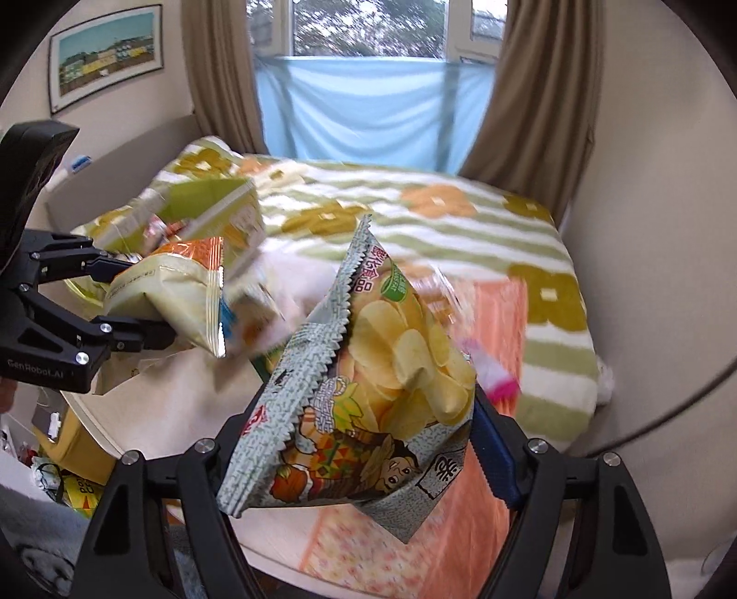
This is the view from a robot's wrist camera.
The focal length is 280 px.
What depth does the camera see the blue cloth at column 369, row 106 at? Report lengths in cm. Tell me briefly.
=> Approximately 119.4 cm.
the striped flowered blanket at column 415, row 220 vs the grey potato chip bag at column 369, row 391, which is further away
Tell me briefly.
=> The farther one is the striped flowered blanket.
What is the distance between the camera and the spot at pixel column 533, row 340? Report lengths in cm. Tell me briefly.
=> Somewhere near 54.1 cm.
